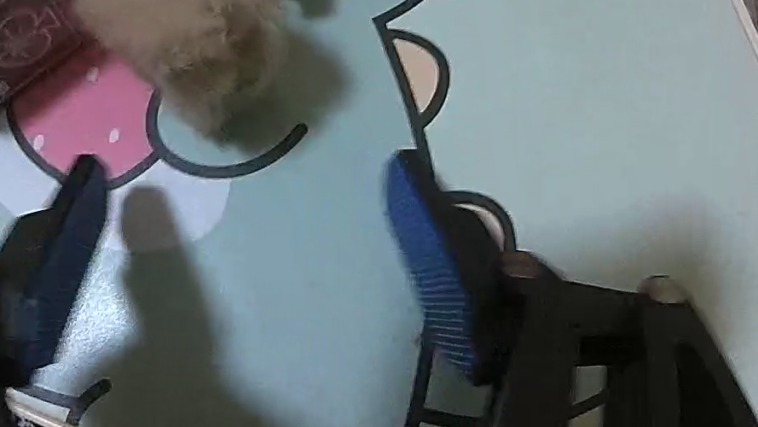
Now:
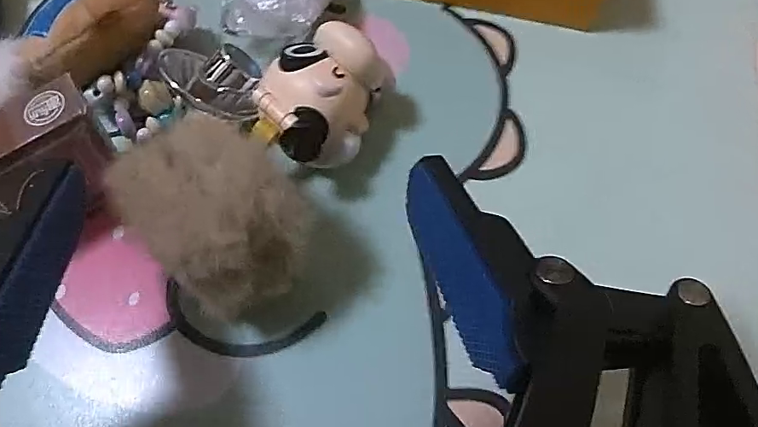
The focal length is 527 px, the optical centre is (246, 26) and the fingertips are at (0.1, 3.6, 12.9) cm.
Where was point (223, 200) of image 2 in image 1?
out of view
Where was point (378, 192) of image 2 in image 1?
[343, 10]
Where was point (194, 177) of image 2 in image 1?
out of view
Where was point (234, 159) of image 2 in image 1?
out of view
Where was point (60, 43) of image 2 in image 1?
out of view
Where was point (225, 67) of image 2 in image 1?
out of view
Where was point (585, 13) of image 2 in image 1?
out of view
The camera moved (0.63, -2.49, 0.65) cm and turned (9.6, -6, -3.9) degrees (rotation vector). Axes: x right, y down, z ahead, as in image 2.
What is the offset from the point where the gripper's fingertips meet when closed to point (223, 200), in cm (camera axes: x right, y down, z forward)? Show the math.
Same point in image 1: out of view, so can't triangulate
Depth ~ 10.6 cm
Right of the camera = (x - centre x) * depth / focal length = (223 - 246) * 10.6 / 527 = -0.5 cm
Down from the camera = (y - centre y) * depth / focal length = (200 - 26) * 10.6 / 527 = 3.5 cm
From the fingertips = (right, down, depth) - fingertips = (-0.5, 3.5, 10.6) - (0.1, 3.6, 12.9) = (-0.6, -0.1, -2.3) cm
Between the fingers? yes
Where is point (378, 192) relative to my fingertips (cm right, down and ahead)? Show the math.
Same point in image 1: (343, 10)
Lens distortion: too large to triangulate
Depth ~ 14.5 cm
Right of the camera ~ 3.8 cm
Down from the camera ~ 4.8 cm
From the fingertips = (right, down, depth) - fingertips = (3.8, 4.8, 14.5) - (0.1, 3.6, 12.9) = (3.7, 1.2, 1.6) cm
Between the fingers? maybe
